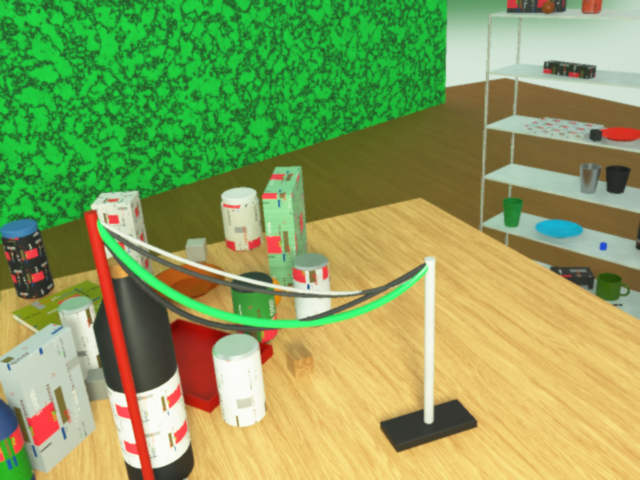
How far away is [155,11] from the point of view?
3.781 m

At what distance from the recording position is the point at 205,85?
4.143 m

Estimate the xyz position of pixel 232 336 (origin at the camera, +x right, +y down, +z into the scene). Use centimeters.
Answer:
(-12.6, 13.9, 93.7)

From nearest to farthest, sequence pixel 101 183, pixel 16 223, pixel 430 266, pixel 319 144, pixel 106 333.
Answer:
pixel 106 333 → pixel 430 266 → pixel 16 223 → pixel 101 183 → pixel 319 144

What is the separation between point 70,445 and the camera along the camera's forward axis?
911 mm

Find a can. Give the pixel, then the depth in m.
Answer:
(311, 278), 1.131 m

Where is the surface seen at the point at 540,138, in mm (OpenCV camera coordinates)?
(1600, -737, 4709)

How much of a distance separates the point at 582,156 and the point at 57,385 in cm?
405.0

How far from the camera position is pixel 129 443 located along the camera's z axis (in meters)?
0.807

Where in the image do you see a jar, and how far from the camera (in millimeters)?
[27, 259], 1305 millimeters

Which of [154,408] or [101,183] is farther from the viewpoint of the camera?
[101,183]

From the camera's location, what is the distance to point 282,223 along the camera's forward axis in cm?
127.1

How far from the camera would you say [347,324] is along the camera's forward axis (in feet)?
3.868

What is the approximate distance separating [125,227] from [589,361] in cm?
88.5

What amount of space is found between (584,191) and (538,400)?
170.4 centimetres

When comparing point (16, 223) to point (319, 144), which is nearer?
point (16, 223)

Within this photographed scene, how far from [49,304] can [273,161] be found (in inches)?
132.99

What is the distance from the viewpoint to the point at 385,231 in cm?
155.4

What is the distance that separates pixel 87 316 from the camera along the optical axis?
1.026 meters
